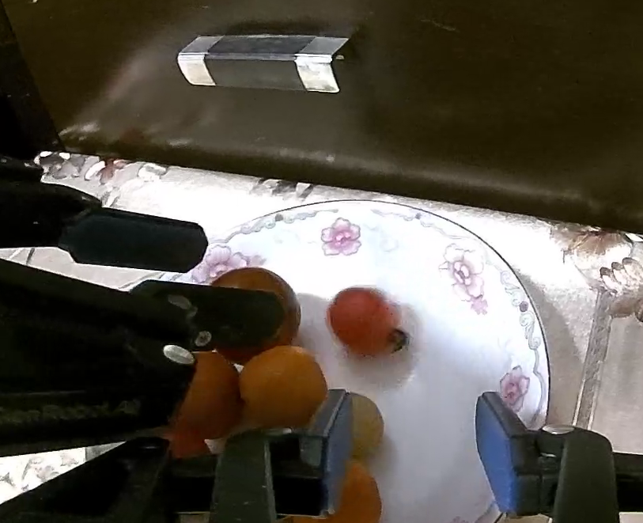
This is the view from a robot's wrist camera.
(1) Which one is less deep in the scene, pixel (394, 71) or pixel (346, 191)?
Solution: Pixel (394, 71).
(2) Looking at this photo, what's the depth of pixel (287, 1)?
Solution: 24.8 centimeters.
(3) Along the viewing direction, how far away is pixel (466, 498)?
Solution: 17.4 centimeters.
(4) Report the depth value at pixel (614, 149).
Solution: 22.2 centimeters.
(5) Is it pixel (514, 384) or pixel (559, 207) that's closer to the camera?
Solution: Pixel (514, 384).
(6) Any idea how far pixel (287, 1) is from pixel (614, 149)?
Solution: 15.9 centimeters.
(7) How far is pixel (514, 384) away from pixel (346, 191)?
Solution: 14.8 centimeters.
